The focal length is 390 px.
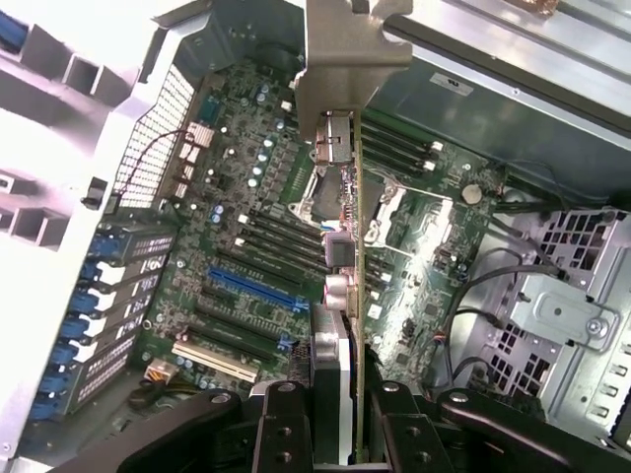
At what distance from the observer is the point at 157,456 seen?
8.1cm

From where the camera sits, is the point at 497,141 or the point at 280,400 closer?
the point at 280,400

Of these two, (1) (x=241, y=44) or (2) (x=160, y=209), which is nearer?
(1) (x=241, y=44)

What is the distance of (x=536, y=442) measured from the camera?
8.5 centimetres

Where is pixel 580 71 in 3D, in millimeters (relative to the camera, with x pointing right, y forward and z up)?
(281, 407, 180)

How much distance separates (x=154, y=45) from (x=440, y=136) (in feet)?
0.86

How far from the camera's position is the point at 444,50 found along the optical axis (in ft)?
0.76

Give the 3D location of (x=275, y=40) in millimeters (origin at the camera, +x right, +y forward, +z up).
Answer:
(-32, 312, 162)

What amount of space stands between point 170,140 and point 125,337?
0.596 ft

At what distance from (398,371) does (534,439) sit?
12.73 inches

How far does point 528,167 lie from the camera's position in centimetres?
36.5

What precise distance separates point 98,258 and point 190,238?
0.12 metres

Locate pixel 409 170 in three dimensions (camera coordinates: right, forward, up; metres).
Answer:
(0.093, 0.381, 0.069)

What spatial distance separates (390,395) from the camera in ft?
0.34

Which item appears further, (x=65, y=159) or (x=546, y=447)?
(x=65, y=159)

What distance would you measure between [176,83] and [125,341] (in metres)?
0.23

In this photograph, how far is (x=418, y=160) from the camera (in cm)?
38.0

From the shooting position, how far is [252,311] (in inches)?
15.23

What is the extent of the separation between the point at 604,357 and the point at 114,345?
1.354 feet

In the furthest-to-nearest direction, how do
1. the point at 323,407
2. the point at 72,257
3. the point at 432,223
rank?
the point at 432,223, the point at 72,257, the point at 323,407

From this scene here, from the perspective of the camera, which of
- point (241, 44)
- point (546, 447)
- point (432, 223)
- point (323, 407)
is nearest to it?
point (546, 447)

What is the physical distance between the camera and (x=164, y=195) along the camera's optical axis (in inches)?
14.07

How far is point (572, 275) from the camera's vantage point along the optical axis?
0.34m
